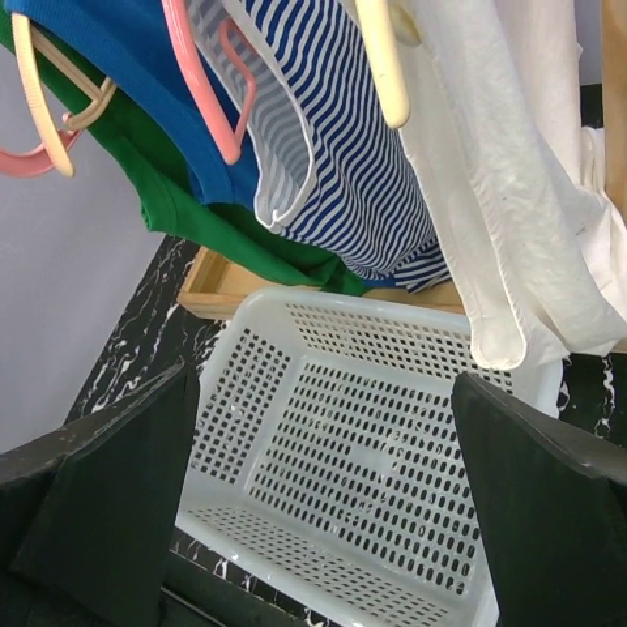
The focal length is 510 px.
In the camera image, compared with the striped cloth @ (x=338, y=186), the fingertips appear lower.
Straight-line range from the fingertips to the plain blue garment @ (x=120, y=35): 313 mm.
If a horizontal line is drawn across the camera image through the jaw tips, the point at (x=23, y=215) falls above it.
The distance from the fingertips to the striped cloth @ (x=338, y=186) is 231 mm.
